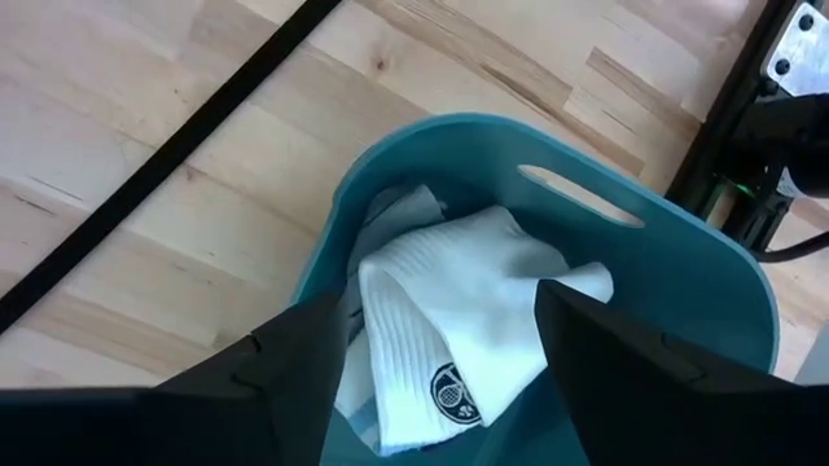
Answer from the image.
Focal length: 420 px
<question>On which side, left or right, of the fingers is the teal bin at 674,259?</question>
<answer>right</answer>
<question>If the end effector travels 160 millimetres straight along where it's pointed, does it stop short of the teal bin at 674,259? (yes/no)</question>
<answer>no</answer>
